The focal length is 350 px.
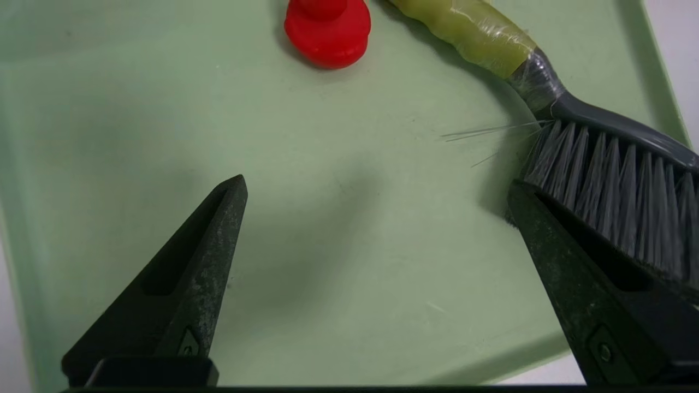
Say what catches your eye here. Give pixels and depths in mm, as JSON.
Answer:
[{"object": "red knob toy", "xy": [327, 29], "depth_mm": 182}]

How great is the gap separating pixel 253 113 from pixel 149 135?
0.056 metres

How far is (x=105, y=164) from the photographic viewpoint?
18.2 centimetres

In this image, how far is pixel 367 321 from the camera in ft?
0.626

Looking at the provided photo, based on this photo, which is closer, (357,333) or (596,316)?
(596,316)

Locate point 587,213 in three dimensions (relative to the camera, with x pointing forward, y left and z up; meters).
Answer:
(0.172, -0.118, -0.007)

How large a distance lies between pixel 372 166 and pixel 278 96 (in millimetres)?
66

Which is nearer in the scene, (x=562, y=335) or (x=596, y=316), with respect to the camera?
(x=596, y=316)

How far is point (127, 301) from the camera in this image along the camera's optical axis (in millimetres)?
72

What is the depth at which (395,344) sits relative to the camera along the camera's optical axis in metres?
0.191

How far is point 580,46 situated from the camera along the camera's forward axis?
0.230 meters

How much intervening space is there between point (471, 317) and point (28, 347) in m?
0.221

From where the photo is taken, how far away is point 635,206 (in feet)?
0.561

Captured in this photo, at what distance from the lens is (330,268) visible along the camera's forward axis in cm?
19.2

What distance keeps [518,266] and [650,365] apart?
149mm

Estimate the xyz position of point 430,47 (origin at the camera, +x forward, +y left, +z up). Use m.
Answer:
(0.214, -0.049, 0.092)

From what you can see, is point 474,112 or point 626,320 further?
point 474,112

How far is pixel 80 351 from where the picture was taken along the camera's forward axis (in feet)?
0.206
